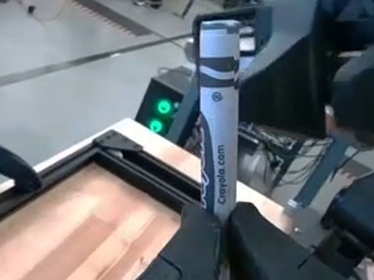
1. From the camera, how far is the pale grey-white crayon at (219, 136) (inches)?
3.8 in
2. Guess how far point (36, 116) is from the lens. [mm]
2455 mm
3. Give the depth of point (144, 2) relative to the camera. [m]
5.920 m
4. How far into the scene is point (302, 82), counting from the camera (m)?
0.148 m
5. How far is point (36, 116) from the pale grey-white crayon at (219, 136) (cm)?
251.9 cm
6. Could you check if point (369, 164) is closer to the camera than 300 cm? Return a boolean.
False
